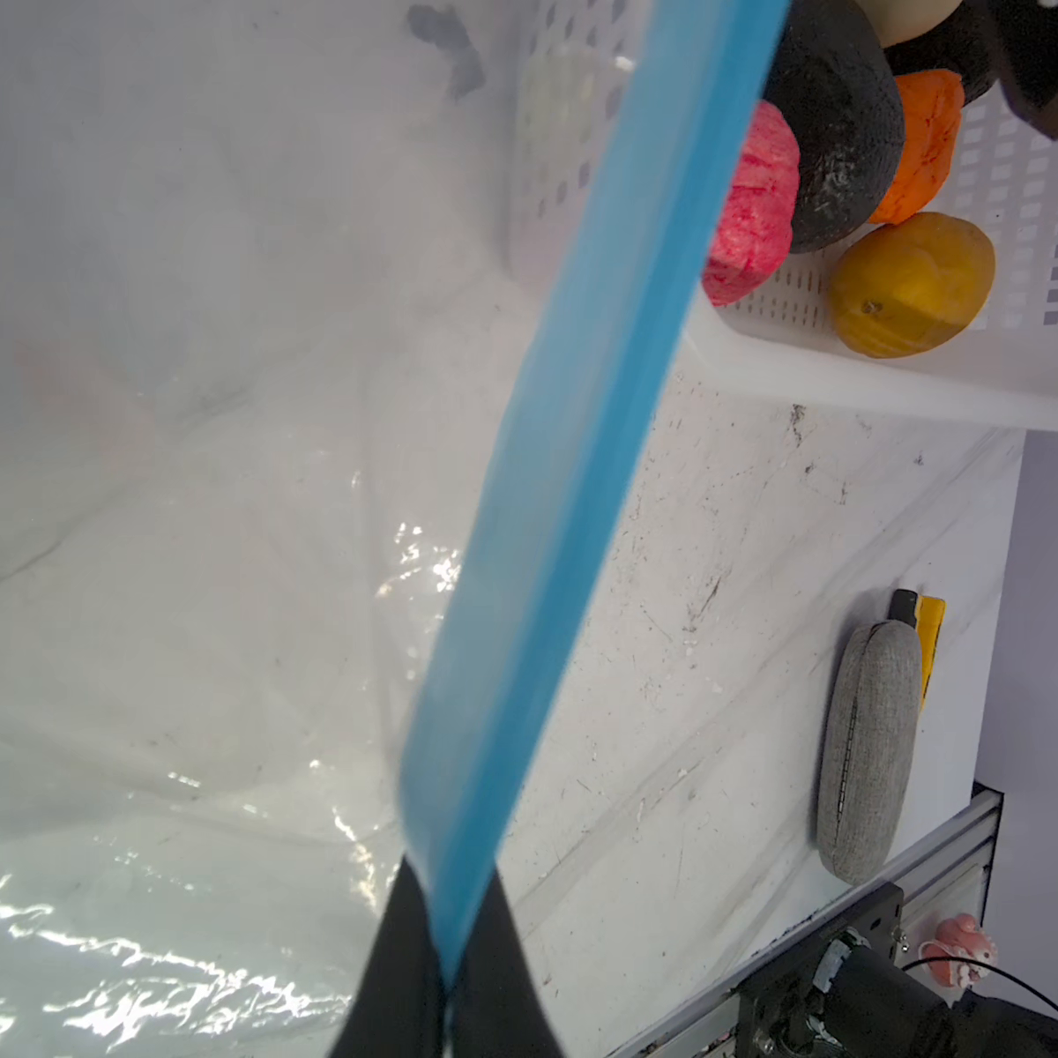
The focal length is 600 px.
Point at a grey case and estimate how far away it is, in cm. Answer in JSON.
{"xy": [880, 677], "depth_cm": 36.5}
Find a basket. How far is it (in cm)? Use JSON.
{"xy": [756, 343], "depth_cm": 14.3}
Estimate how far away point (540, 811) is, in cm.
27.2
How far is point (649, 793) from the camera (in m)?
0.308
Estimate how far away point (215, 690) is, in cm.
19.0
